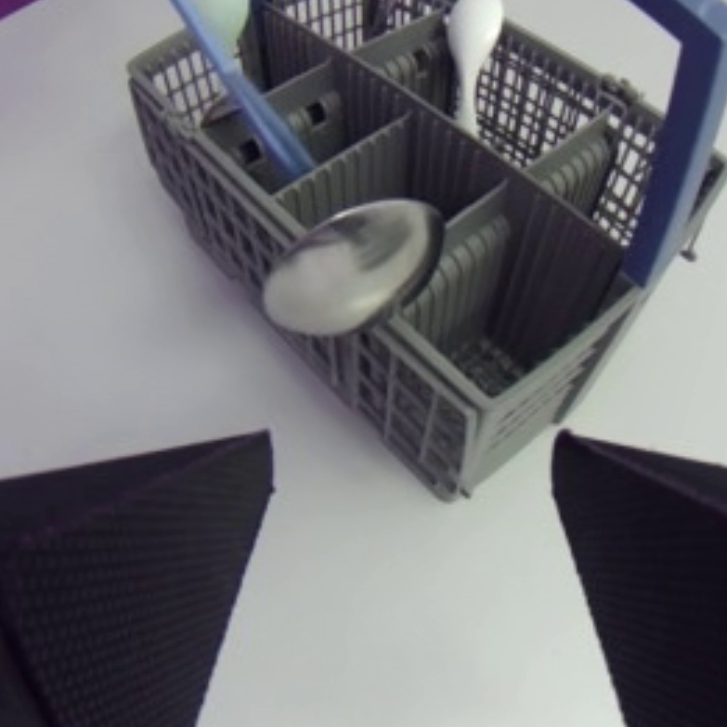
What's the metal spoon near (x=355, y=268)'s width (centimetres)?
approximately 2.6 centimeters

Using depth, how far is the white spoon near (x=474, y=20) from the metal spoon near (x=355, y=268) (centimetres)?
approximately 18.4 centimeters

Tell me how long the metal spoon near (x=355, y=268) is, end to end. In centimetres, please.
approximately 4.6 centimeters

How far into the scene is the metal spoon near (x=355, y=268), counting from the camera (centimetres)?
approximately 13.7 centimeters

